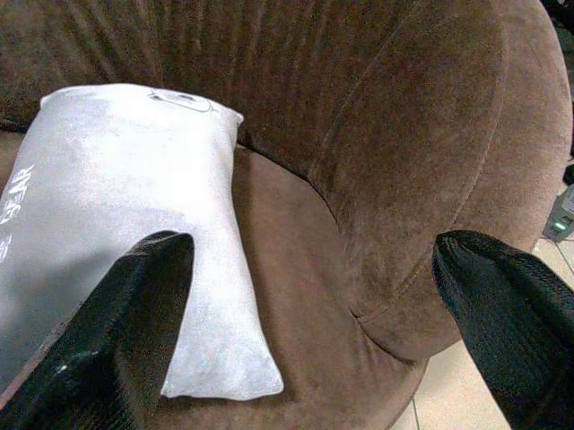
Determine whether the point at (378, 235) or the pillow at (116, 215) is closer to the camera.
pillow at (116, 215)
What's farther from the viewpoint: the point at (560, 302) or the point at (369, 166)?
point at (369, 166)
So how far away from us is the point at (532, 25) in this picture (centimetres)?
37.9
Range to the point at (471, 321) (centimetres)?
8.7
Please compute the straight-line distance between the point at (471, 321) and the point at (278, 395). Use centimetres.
34.4
